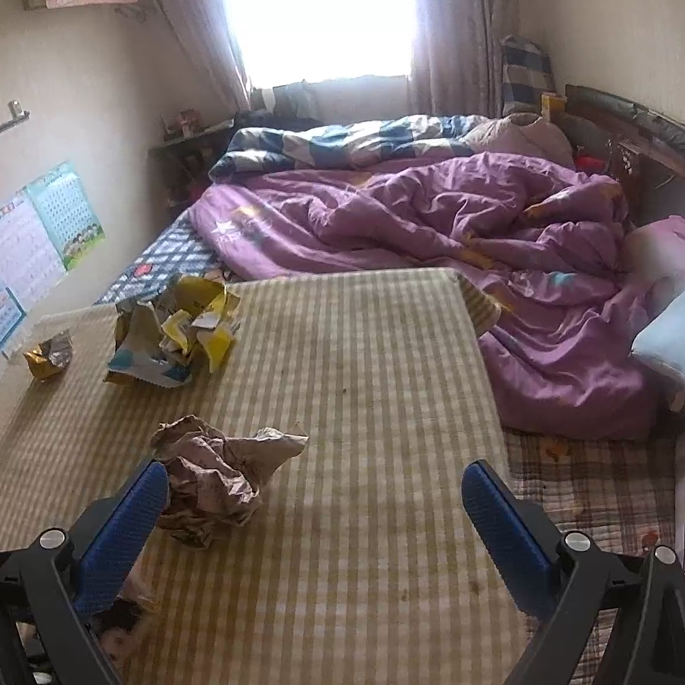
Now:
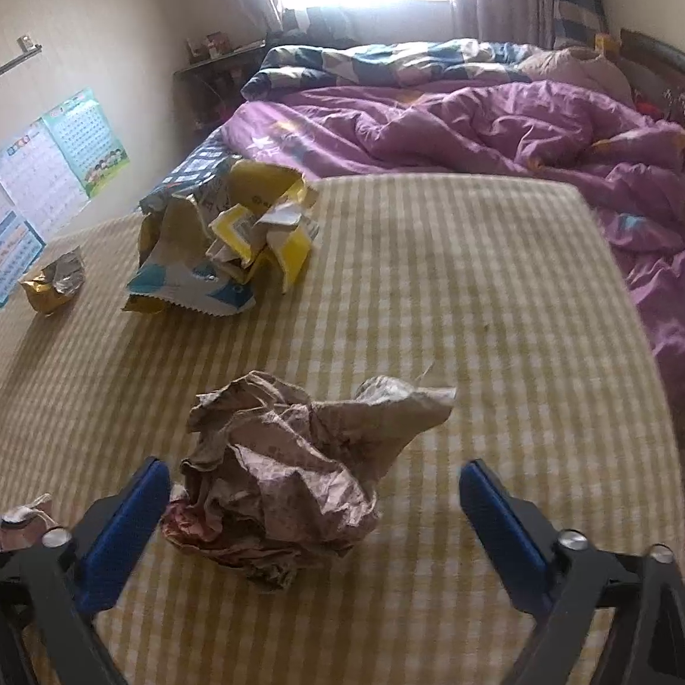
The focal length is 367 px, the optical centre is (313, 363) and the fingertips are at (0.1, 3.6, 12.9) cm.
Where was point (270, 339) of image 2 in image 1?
[201, 403]
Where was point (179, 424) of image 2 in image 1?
[141, 457]
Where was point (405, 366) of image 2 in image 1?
[284, 419]
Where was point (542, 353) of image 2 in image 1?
[384, 405]
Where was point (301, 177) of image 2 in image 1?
[224, 288]
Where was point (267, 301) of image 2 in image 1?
[201, 377]
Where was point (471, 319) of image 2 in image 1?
[334, 385]
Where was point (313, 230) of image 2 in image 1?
[234, 326]
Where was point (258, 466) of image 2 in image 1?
[194, 468]
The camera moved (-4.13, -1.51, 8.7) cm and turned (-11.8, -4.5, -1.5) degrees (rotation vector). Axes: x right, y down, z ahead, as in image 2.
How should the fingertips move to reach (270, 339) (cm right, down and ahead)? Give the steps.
In image 1: (201, 403)
Lens distortion: too large to triangulate
Depth by eye ≈ 18.4 cm
Right of the camera = (x - centre x) · depth / focal length = (270 - 313) · 18.4 / 367 = -2.2 cm
Down from the camera = (y - centre y) · depth / focal length = (339 - 363) · 18.4 / 367 = -1.2 cm
From the fingertips = (right, down, depth) - fingertips = (-2.2, -1.2, 18.4) - (0.1, 3.6, 12.9) = (-2.3, -4.8, 5.5) cm
If I closed now, would that point be between the fingertips? no
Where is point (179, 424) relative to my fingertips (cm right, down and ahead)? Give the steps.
In image 1: (141, 457)
Lens distortion: too large to triangulate
Depth by eye ≈ 16.8 cm
Right of the camera ≈ -6.5 cm
Down from the camera ≈ 3.0 cm
From the fingertips = (right, down, depth) - fingertips = (-6.5, 3.0, 16.8) - (0.1, 3.6, 12.9) = (-6.6, -0.6, 3.9) cm
If I closed now, would that point be between the fingertips? no
